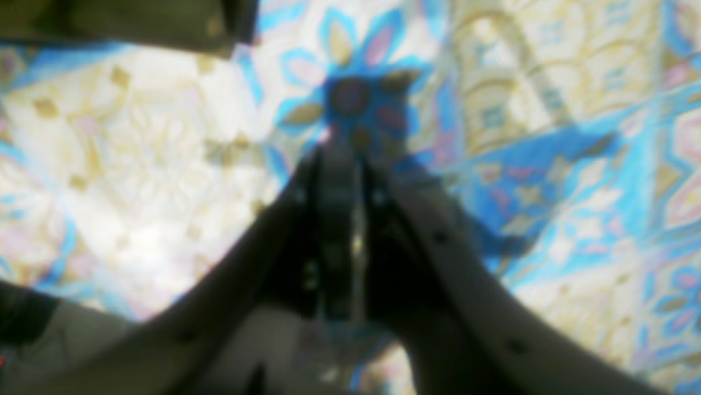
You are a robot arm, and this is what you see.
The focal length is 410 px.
Of the point at (441, 255) and the point at (14, 187), the one sitting further away is the point at (14, 187).
Measured from the camera, the farther of the point at (177, 257) and the point at (349, 24) is the point at (177, 257).
In camera coordinates, the point at (369, 47) has a depth of 168 mm.
The depth of the point at (514, 74) is 180 mm.
